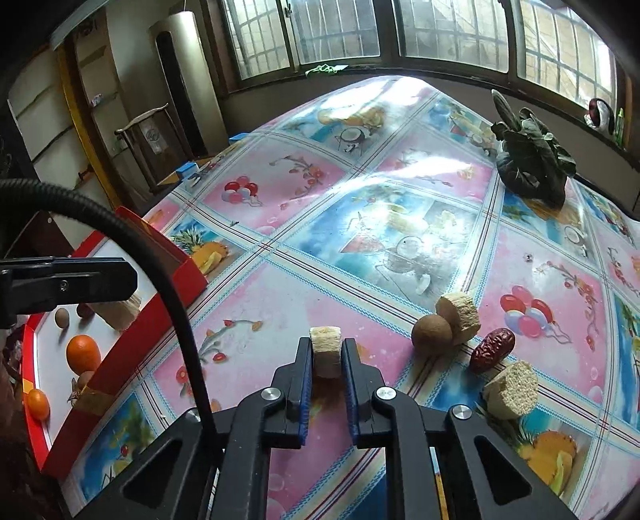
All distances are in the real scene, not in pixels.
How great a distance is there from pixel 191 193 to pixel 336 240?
214 millimetres

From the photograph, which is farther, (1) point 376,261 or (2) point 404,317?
(1) point 376,261

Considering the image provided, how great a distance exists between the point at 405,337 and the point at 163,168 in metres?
1.84

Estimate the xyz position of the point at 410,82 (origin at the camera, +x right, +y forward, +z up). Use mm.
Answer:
(163, 320, 375)

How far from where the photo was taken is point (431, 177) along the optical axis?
242 millimetres

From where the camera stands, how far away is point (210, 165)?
288mm

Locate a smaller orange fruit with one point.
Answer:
(38, 404)

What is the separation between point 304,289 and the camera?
16.6 centimetres

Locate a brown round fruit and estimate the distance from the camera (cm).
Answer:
[431, 333], 11.1 cm

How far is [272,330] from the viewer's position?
149mm

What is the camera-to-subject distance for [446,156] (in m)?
0.27

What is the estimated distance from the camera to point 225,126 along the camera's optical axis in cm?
162.1

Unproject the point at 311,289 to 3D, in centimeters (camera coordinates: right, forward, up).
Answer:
(-0.7, 16.5, -0.3)

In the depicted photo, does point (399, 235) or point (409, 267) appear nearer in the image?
point (409, 267)

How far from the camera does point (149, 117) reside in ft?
3.43

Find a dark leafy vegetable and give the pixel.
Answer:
(532,164)

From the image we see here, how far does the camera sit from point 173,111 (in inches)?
46.52

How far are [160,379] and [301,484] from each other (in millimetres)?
115

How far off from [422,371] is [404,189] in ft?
0.60

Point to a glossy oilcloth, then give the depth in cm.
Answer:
[280,304], 16.1 cm

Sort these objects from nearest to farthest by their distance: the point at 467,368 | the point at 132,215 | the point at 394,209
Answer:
the point at 467,368
the point at 394,209
the point at 132,215
